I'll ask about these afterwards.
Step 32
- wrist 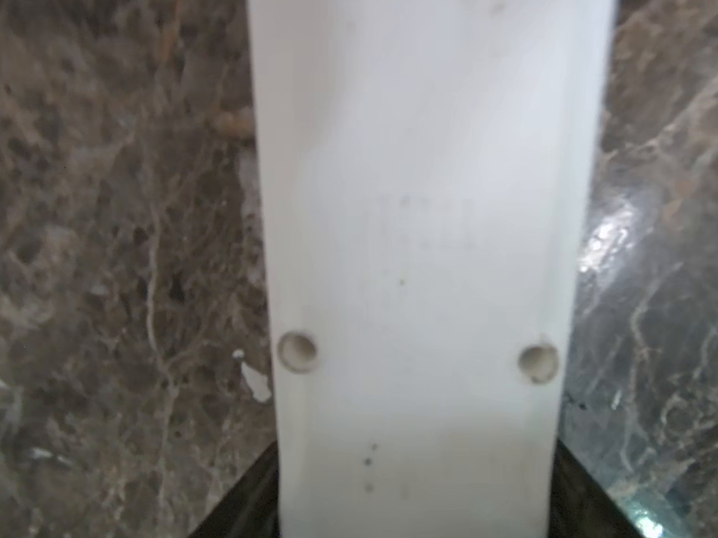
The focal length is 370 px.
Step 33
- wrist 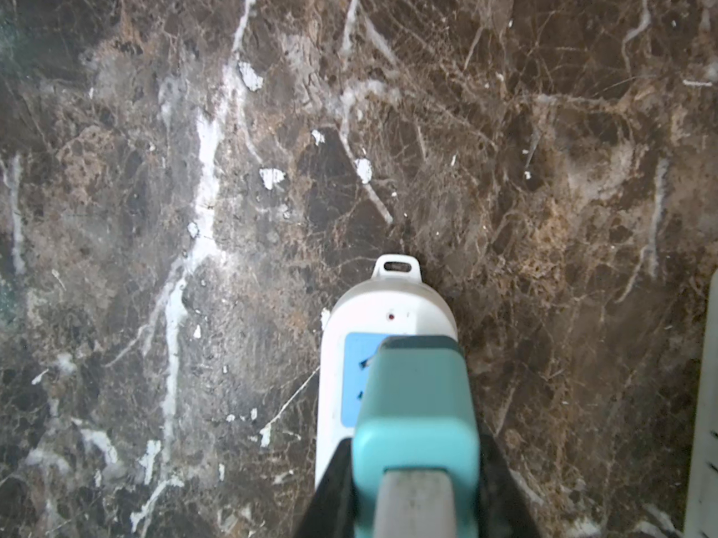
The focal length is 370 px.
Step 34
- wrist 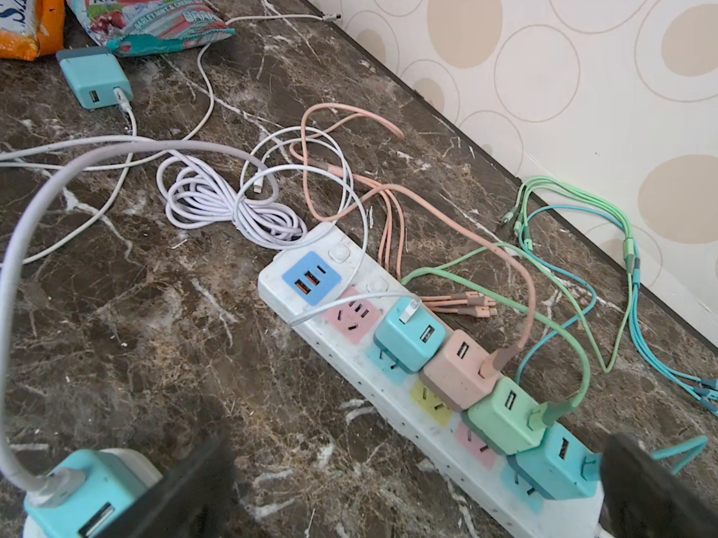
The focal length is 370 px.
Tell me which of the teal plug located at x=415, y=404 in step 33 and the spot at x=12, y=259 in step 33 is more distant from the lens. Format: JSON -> {"result": "spot at x=12, y=259 in step 33"}
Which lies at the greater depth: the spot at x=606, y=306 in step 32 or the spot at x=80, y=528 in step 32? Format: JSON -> {"result": "spot at x=80, y=528 in step 32"}
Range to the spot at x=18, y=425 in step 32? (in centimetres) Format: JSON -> {"result_cm": 12.1}
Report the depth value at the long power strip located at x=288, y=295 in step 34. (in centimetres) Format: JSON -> {"result_cm": 29.1}
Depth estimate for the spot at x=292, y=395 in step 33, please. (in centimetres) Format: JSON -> {"result_cm": 17.6}
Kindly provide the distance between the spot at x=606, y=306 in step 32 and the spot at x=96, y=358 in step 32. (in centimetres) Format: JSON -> {"result_cm": 12.9}
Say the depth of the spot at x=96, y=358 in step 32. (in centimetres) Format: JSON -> {"result_cm": 11.1}
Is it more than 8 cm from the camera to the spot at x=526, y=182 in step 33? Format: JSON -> {"result": true}
